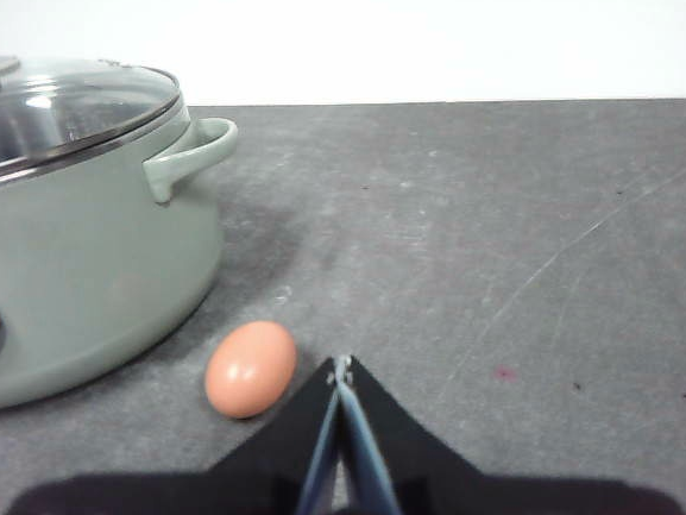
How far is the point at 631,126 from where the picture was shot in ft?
1.98

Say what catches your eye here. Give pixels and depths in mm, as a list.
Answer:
- pot [71, 282]: 266 mm
- egg [251, 366]: 275 mm

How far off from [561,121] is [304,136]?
30.8cm

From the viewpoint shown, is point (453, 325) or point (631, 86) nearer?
point (453, 325)

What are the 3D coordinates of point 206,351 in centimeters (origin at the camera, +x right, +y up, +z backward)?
(-8.6, -5.9, -33.7)

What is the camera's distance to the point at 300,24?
0.75 meters

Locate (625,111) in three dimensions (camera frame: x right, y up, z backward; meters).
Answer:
(0.338, 0.175, -0.648)

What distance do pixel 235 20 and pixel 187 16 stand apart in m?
0.07

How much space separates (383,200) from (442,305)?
17.2cm

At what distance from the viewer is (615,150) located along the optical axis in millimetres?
550

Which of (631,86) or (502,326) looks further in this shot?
(631,86)

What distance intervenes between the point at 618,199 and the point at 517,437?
28.4 centimetres

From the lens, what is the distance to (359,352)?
12.76 inches

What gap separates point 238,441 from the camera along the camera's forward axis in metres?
0.28

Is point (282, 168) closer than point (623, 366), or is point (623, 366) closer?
point (623, 366)

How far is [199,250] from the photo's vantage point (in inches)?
13.08

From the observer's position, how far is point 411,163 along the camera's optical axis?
57.1 centimetres

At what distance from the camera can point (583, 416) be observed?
0.27 m
